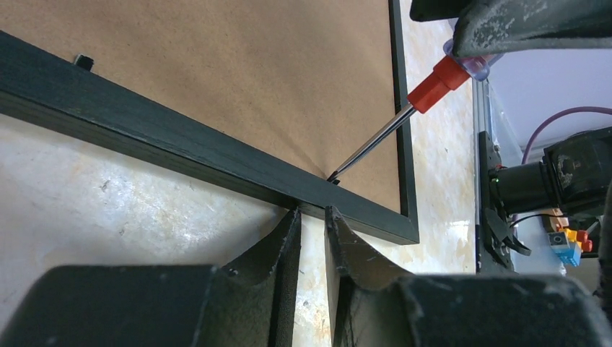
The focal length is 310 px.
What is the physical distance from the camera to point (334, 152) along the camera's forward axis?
0.182 meters

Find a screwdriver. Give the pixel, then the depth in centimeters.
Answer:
(404,116), 13.7 centimeters

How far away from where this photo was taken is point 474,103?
0.512 m

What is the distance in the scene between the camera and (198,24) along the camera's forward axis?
0.130 meters

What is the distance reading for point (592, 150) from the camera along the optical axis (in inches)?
13.02

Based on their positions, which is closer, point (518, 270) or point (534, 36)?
point (534, 36)

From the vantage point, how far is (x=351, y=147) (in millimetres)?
195

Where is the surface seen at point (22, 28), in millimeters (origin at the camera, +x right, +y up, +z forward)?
(-81, 40, 86)

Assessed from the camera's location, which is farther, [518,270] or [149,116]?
[518,270]

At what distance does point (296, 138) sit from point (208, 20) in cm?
6.6

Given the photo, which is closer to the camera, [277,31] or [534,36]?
[534,36]

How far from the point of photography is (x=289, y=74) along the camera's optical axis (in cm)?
16.7

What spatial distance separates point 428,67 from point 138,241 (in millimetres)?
361

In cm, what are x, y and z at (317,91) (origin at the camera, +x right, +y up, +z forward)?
(0.3, 4.8, 18.3)

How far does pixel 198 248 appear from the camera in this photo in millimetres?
115

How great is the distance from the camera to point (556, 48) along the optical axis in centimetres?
10.1

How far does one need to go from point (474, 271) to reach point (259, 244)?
308 mm

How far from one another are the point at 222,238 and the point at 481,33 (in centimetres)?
11.3
